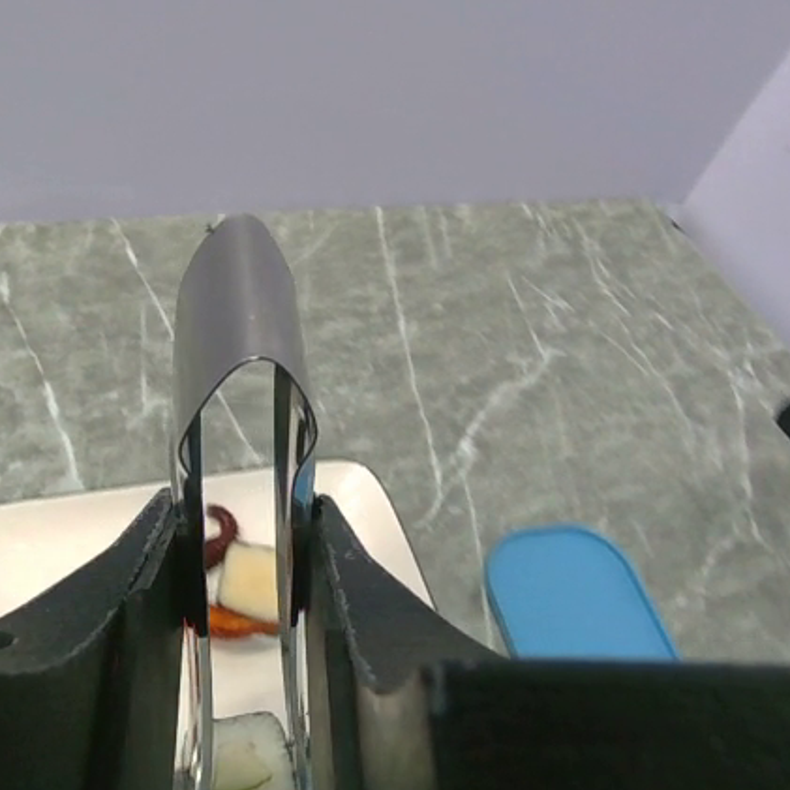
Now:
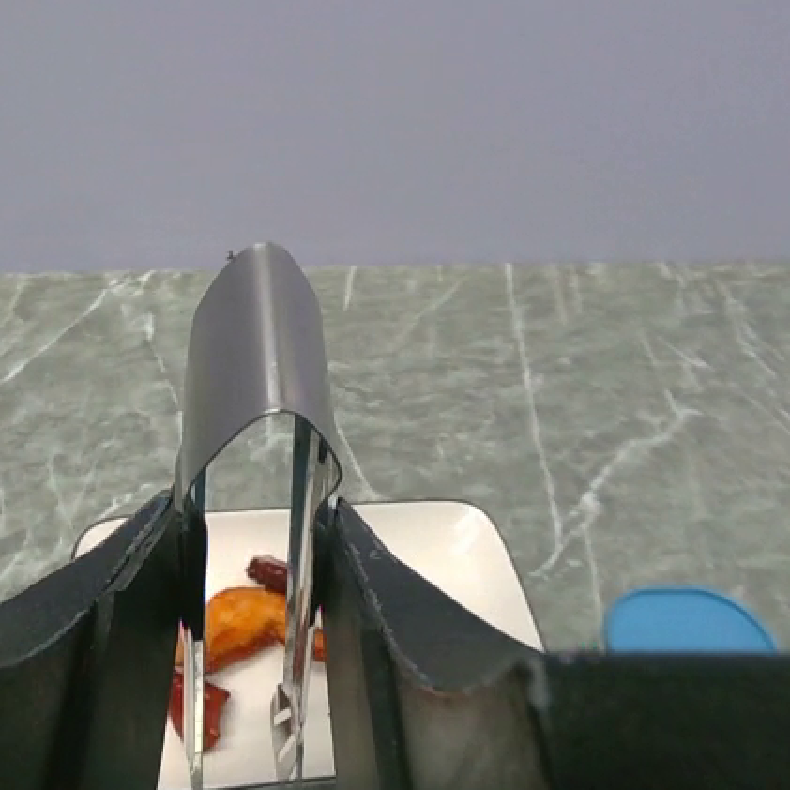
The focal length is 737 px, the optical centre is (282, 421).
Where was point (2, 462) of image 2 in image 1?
out of view
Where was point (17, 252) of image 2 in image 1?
out of view
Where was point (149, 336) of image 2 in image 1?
[5, 299]
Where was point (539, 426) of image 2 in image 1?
[416, 375]
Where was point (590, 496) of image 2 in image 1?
[467, 442]
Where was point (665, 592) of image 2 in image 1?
[538, 531]
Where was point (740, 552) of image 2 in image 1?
[602, 486]
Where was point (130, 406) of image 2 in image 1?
out of view
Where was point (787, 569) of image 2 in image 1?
[642, 499]
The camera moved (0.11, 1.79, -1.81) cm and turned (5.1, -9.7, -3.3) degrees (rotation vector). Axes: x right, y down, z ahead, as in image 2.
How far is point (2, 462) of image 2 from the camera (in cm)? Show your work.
Match in image 1: out of view, so can't triangulate
Estimated depth ≈ 47.8 cm
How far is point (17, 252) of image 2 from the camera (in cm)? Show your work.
Match in image 1: out of view, so can't triangulate
Estimated depth ≈ 60.3 cm
